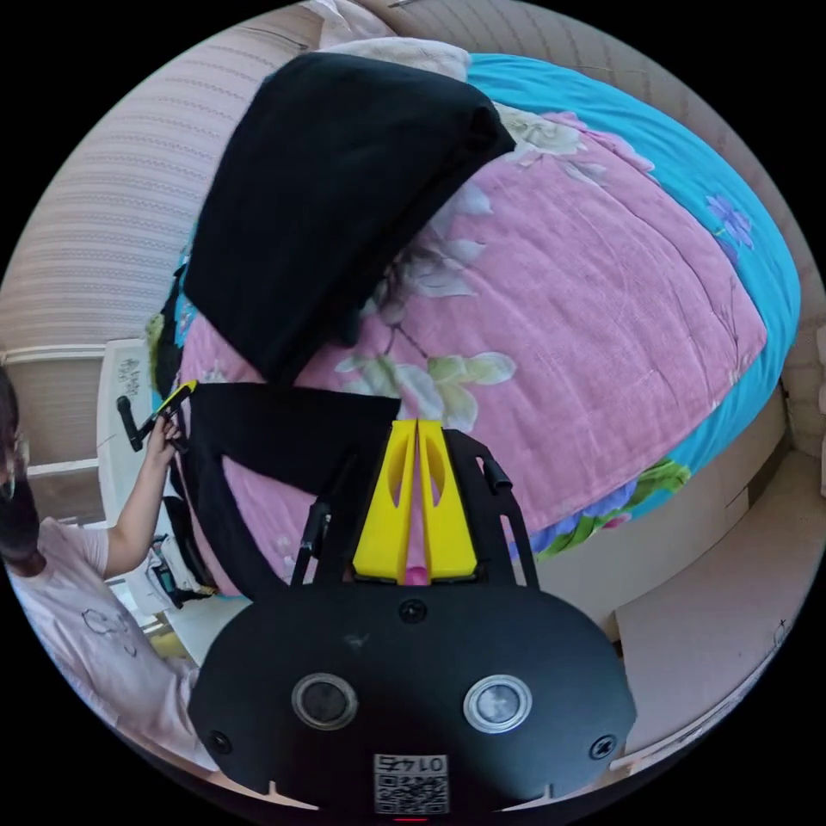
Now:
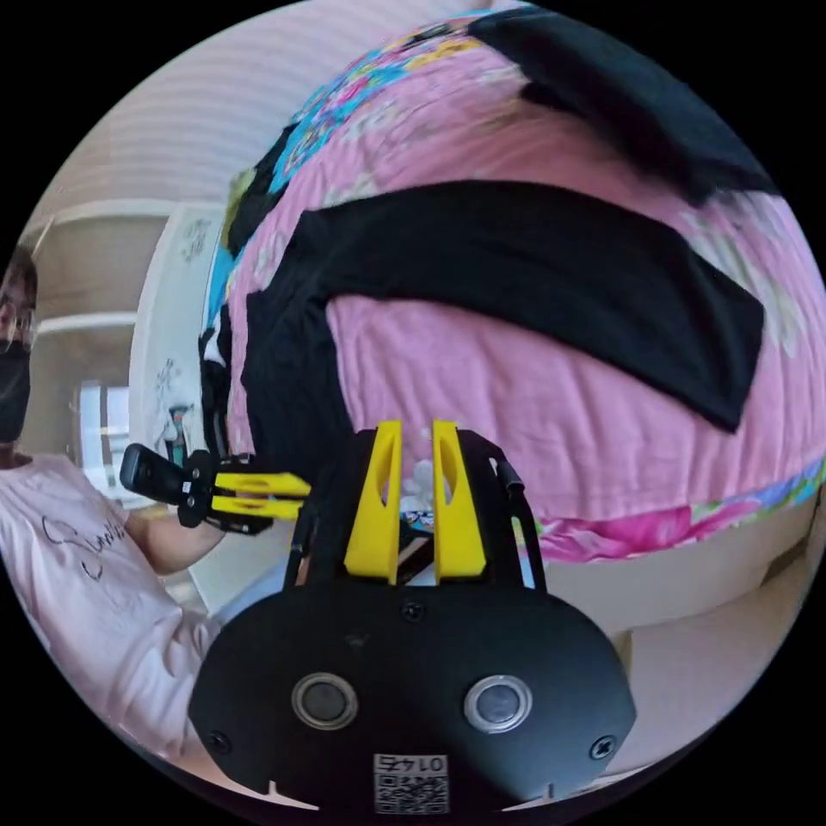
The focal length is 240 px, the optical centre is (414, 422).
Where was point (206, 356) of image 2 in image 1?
[166, 493]
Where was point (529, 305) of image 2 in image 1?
[286, 473]
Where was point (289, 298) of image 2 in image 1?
[204, 458]
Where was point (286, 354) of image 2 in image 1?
[214, 499]
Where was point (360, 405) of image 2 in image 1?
[255, 530]
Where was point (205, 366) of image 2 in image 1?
[167, 502]
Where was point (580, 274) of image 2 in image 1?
[298, 450]
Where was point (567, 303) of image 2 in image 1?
[297, 469]
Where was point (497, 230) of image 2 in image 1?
[266, 426]
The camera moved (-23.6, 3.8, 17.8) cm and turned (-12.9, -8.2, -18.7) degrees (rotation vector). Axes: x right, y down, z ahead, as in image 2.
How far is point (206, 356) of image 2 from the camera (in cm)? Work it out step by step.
Match in image 1: (166, 493)
Lens distortion: too large to triangulate
Depth ~ 65.3 cm
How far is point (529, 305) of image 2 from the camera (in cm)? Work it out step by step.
Match in image 1: (286, 473)
Lens distortion: too large to triangulate
Depth ~ 16.9 cm
